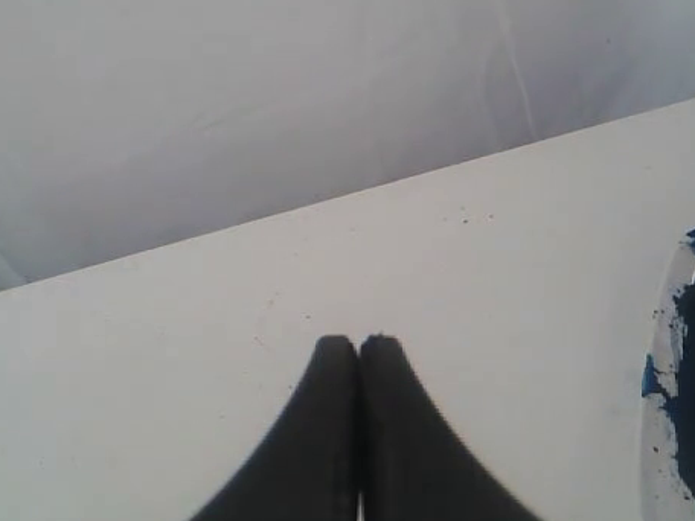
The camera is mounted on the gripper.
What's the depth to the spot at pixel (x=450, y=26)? Roughly 62.5 cm
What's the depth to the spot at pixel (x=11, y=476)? Roughly 52.8 cm
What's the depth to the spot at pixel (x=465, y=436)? Roughly 44.1 cm
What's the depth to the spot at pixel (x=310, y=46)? Roughly 63.3 cm
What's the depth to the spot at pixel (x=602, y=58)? Roughly 65.0 cm
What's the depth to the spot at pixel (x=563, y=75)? Roughly 66.1 cm
